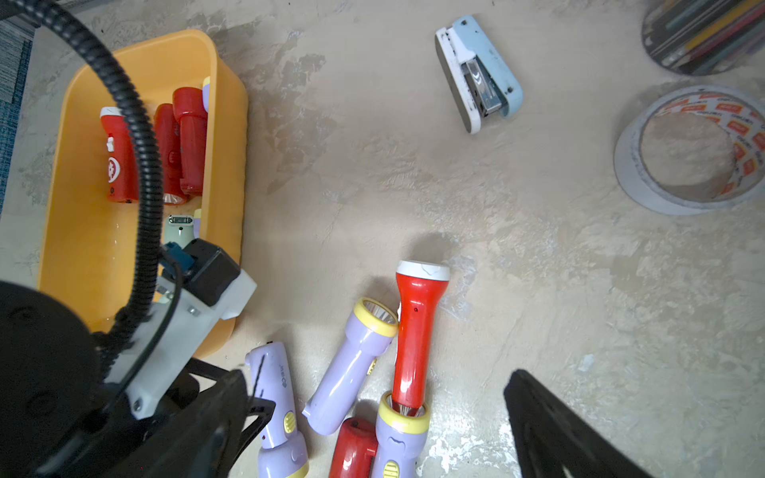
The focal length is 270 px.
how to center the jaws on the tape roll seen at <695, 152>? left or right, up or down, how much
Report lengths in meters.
0.264m right and 0.046m up to line up with the tape roll seen at <695, 152>.
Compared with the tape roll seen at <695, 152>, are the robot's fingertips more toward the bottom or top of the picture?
The robot's fingertips are closer to the bottom edge than the tape roll seen at <695, 152>.
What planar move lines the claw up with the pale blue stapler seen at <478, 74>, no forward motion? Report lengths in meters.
Shift 0.094m right and 0.103m up.
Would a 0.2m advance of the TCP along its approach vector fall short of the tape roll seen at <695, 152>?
No.
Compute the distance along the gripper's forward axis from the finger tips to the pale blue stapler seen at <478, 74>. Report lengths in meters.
Around 0.233m forward.
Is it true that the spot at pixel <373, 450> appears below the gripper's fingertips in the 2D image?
Yes.
